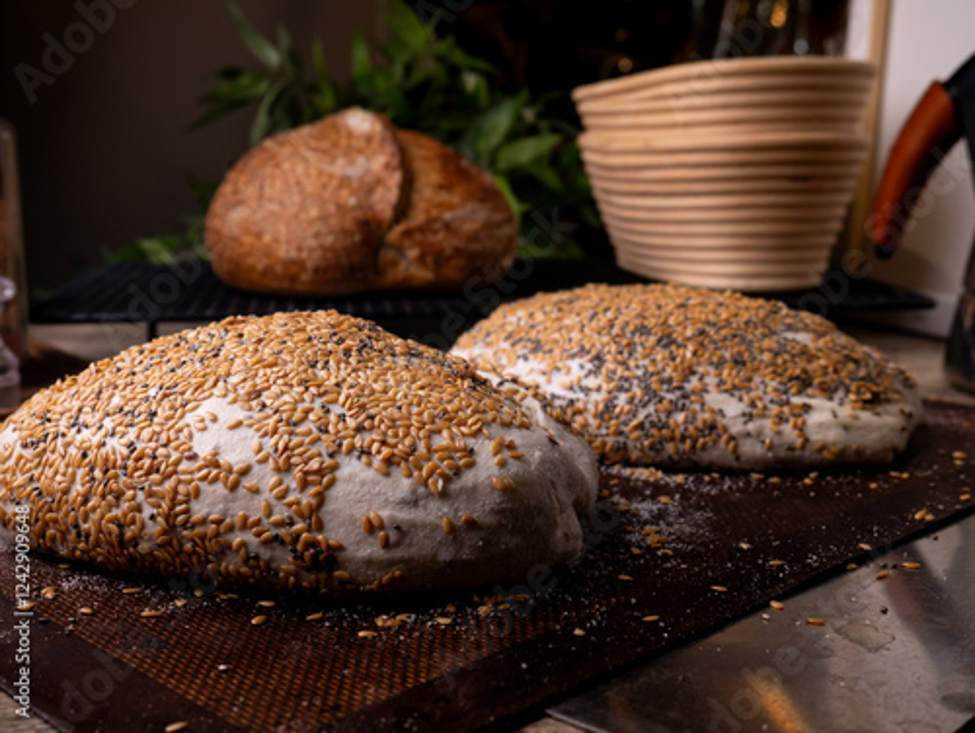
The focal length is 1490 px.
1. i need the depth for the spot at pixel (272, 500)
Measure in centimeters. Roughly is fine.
59 cm
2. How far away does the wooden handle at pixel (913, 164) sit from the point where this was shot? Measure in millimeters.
860 mm
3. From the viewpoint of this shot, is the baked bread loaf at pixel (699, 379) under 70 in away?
yes
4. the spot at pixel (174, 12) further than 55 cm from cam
yes
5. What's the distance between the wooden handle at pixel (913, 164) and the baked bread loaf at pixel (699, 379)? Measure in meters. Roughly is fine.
0.23 m
